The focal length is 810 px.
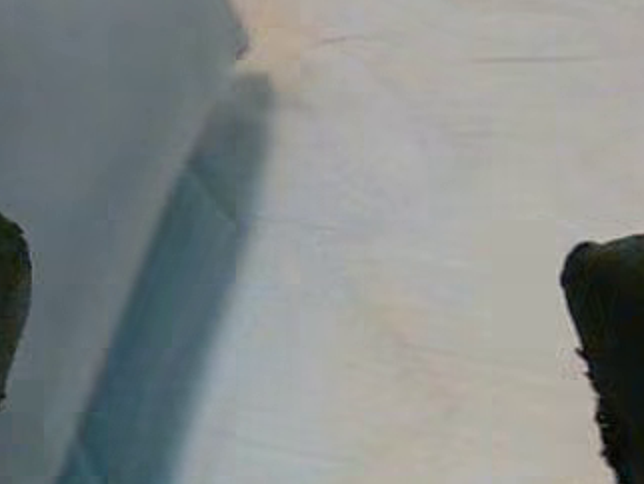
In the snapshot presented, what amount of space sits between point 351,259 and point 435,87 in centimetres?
11.3

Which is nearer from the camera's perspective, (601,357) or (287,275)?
(601,357)

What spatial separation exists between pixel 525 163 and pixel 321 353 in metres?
0.118

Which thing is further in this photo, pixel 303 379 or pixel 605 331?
pixel 303 379

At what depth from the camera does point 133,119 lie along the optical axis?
266mm

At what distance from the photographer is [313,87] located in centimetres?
41.0

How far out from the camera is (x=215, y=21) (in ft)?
1.061

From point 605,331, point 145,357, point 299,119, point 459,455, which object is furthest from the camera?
point 299,119

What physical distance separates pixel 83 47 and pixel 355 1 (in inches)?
9.80

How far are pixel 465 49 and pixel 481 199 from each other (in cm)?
11.0

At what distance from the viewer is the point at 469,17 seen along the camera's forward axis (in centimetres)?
42.3

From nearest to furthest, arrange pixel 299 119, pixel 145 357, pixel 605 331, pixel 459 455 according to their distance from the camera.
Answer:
pixel 605 331 < pixel 459 455 < pixel 145 357 < pixel 299 119

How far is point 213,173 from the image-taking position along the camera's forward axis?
1.227ft

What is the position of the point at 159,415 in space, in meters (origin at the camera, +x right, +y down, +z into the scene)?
(-0.057, 0.060, 0.283)

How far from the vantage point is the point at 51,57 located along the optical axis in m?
0.232

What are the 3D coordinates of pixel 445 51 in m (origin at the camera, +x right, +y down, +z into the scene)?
(0.060, -0.095, 0.407)

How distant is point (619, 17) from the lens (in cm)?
39.5

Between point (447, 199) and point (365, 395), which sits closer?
point (365, 395)

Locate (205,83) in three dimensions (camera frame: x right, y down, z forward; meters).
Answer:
(-0.046, -0.062, 0.311)

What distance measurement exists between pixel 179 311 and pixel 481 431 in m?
0.123

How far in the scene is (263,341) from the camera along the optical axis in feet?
0.974

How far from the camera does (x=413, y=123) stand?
0.370 m

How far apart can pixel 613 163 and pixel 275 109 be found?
0.523 ft
